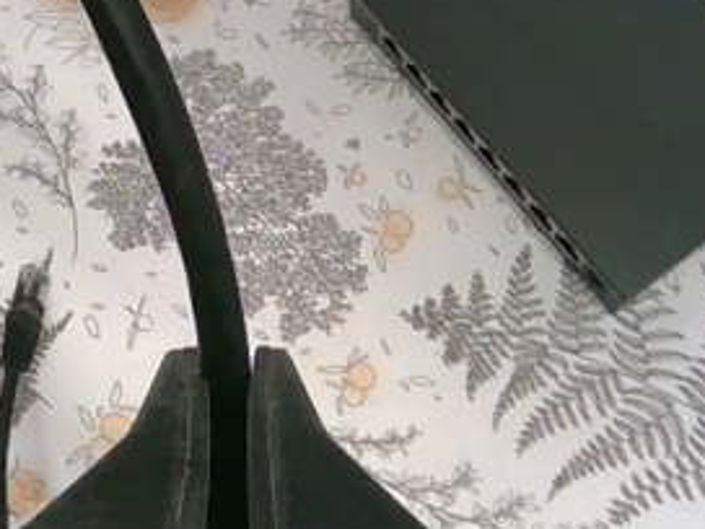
Compute the depth of point [40, 71] in camera coordinates. In inches, please. Format: JSON

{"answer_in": 16.6}

If you measured from the camera, would point [270, 385] or point [607, 167] be closer? Format: JSON

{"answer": "point [270, 385]"}

In this picture, how far from the camera is point [517, 525], in inches? Format: JSON

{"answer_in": 14.4}

Camera distance of point [63, 177], in inches? Format: JSON

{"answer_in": 16.1}

Report the depth value at point [123, 289]. In inches, please. Format: JSON

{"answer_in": 15.6}

Determine whether point [86, 213] is positioned at a distance of less than 40 inches from the camera. Format: JSON

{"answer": true}

